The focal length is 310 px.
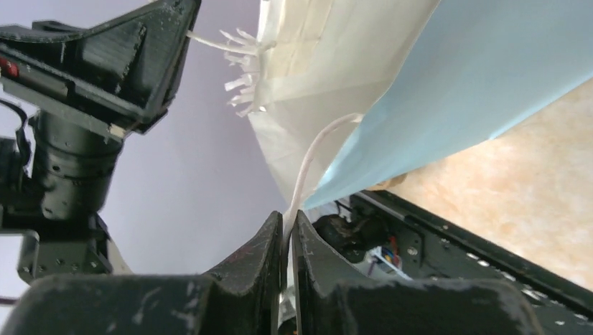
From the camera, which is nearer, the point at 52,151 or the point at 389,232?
the point at 52,151

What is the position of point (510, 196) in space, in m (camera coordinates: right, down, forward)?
(0.251, 0.034, 0.360)

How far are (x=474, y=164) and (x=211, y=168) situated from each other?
1.801 feet

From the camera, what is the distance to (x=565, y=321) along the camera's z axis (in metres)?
0.339

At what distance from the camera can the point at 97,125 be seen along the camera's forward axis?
0.204 m

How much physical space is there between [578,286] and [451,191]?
16.5 centimetres

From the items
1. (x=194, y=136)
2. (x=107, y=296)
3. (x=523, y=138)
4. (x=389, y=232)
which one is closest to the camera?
(x=107, y=296)

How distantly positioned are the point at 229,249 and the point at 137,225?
236mm

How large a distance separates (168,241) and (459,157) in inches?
25.48

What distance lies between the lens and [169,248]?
744mm

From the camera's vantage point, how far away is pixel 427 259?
50.8 centimetres

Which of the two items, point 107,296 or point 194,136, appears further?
point 194,136

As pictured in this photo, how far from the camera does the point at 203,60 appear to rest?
0.660m

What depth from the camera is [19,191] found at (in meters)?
0.238

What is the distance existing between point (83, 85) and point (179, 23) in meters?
0.075

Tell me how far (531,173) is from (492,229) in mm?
95

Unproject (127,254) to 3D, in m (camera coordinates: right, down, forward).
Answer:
(-0.388, 0.200, 0.704)

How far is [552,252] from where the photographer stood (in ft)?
1.096

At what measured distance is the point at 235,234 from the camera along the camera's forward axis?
0.814 meters

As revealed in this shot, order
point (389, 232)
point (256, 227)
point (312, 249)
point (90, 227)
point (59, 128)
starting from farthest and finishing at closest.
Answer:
point (256, 227) → point (389, 232) → point (90, 227) → point (59, 128) → point (312, 249)

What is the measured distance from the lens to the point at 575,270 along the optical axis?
31.9 centimetres

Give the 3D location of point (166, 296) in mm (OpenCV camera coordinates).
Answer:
(-13, 13, 32)

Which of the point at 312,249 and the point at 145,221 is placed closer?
the point at 312,249
